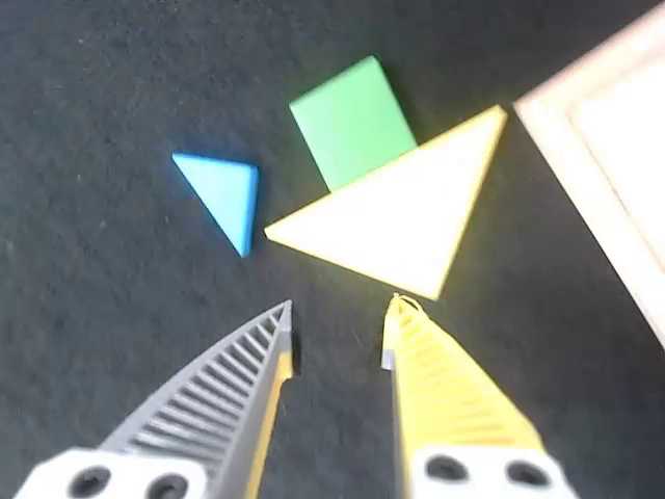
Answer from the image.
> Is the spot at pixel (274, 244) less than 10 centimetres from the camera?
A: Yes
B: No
B
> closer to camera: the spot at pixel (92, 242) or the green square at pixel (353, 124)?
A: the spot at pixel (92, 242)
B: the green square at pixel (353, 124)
B
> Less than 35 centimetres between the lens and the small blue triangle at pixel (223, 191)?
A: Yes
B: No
A
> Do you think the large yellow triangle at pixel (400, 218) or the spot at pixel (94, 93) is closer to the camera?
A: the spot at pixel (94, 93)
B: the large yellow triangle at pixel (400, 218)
B
